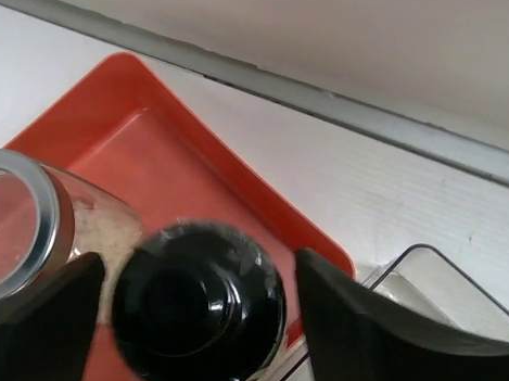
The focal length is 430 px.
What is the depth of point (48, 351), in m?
0.103
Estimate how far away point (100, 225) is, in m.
0.202
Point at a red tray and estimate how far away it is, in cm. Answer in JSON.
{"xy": [118, 129], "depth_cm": 29.0}
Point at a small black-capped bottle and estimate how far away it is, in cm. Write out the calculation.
Location: (198, 319)
Endpoints: (136, 248), (261, 373)
Apparent span = √((261 − 136)² + (373 − 248)²) = 177 px
Real span ≈ 5.8 cm
Depth = focal length × real span / apparent span = 430 × 5.8 / 177 = 14.1 cm
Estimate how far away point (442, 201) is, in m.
0.257
